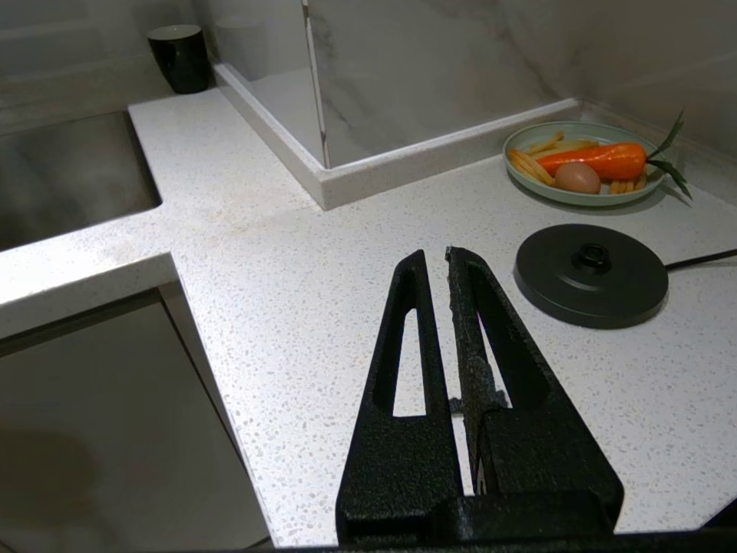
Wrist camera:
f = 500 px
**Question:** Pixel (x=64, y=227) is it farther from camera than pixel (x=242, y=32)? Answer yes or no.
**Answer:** Yes.

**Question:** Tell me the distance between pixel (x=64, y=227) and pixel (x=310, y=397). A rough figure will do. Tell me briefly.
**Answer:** 792mm or so.

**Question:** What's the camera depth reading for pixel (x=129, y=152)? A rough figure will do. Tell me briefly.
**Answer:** I'd estimate 942mm.

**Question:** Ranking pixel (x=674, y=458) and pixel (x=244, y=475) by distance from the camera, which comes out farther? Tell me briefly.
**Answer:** Pixel (x=244, y=475) is further.

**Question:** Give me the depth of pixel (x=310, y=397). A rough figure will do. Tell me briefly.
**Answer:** Its depth is about 394mm.

